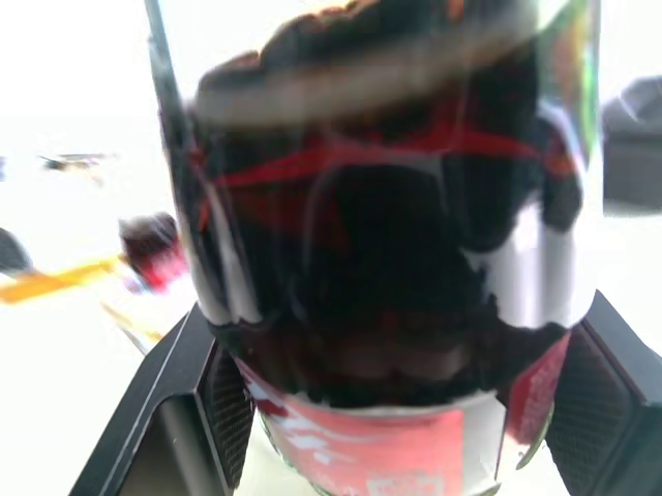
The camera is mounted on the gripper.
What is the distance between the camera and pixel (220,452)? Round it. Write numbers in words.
six centimetres
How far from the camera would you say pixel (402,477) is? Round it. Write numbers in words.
six centimetres
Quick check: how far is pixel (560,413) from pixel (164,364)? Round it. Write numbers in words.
six centimetres
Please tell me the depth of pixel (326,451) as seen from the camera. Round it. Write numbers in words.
six centimetres
